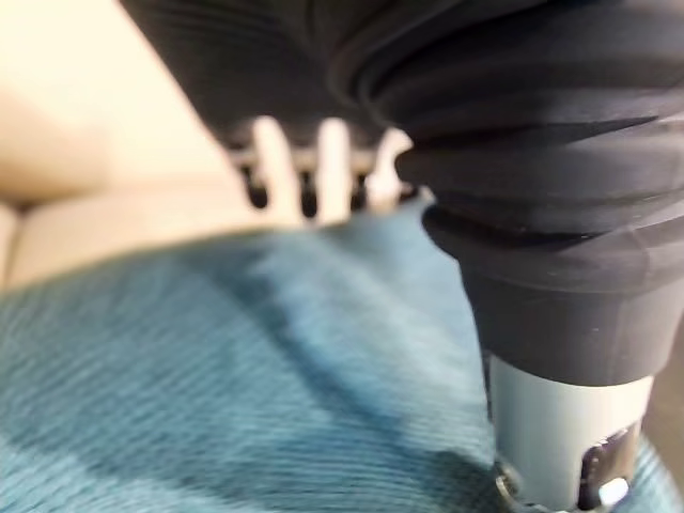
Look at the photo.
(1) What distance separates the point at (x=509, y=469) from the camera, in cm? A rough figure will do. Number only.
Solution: 11
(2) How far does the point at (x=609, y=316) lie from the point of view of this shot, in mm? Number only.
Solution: 67
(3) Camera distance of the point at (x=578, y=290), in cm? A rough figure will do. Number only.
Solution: 6
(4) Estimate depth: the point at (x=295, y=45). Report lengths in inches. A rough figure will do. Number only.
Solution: 4
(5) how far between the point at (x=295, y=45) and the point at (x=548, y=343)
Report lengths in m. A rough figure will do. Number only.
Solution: 0.11
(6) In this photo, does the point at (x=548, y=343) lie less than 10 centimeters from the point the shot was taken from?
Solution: Yes.
